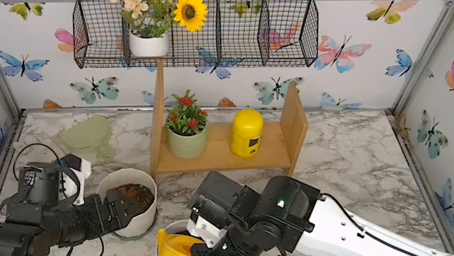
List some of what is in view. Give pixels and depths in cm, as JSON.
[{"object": "white pot artificial flowers", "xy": [149, 16], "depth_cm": 96.8}, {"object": "yellow plastic bottle", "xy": [248, 124], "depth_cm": 95.9}, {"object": "green pot red flowers", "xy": [186, 122], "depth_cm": 93.8}]
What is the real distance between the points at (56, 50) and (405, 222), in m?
1.010
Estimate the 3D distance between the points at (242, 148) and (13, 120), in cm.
73.0
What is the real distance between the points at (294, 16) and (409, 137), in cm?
56.4
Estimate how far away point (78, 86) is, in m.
1.208
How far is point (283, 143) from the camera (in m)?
1.048
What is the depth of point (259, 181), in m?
1.078
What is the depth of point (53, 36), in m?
1.066
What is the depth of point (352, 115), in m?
1.236
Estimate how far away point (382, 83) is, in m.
1.180
